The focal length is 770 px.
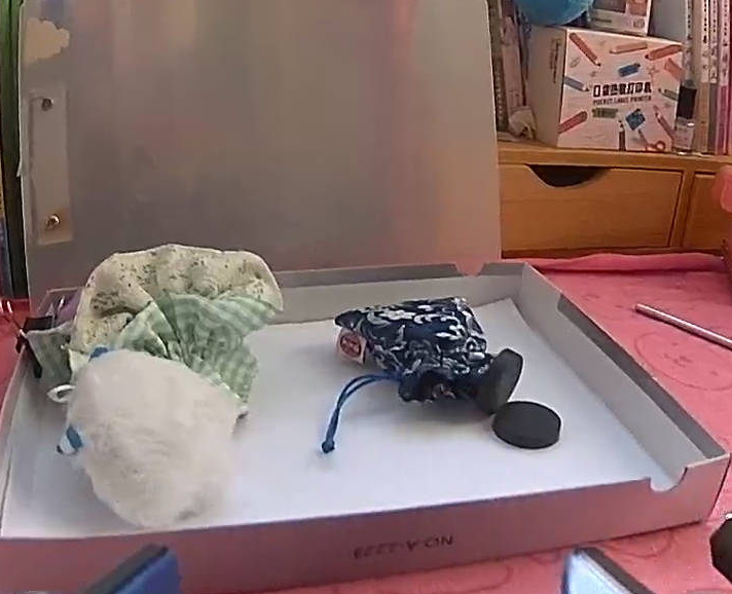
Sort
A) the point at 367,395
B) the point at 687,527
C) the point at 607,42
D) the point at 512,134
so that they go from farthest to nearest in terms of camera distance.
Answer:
the point at 512,134, the point at 607,42, the point at 367,395, the point at 687,527

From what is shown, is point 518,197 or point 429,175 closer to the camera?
point 429,175

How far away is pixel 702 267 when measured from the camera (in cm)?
61.1

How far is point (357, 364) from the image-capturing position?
0.420 meters

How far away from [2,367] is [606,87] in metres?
0.480

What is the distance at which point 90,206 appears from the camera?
455 millimetres

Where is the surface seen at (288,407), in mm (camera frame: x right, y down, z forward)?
(-39, 54, 378)

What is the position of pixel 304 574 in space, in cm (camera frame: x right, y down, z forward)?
(-2.2, 9.8, 26.0)

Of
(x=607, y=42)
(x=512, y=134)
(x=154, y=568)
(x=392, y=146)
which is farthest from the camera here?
(x=512, y=134)

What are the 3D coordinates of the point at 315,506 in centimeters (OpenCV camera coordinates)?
(-2.1, 8.5, 30.7)

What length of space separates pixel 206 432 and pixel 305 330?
157 mm

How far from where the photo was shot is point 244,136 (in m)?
0.490

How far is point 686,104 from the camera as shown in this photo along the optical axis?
2.007 ft

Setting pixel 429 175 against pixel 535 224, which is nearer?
pixel 429 175

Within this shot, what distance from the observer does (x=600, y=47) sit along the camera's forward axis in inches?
22.22

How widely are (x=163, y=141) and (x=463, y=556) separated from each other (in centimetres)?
32.3

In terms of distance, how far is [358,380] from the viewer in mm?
380

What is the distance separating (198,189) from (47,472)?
232 mm

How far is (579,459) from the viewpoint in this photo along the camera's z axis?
0.346 metres

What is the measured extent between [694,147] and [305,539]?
534 mm

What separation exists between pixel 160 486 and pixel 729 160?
58.5 cm

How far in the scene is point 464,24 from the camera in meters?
0.514

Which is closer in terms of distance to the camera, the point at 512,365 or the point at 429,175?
the point at 512,365
